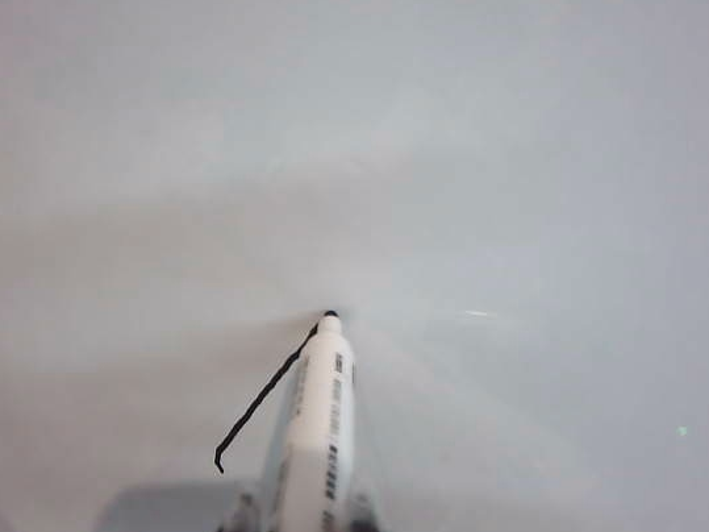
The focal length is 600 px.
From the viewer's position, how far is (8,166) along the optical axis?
0.274m

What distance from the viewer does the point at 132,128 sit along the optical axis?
0.253 metres

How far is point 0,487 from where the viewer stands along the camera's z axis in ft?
1.013

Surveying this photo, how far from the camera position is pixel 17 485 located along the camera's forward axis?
11.87 inches

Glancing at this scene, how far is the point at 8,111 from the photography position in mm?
270

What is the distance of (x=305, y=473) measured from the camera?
10.4cm

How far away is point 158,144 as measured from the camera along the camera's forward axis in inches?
9.92
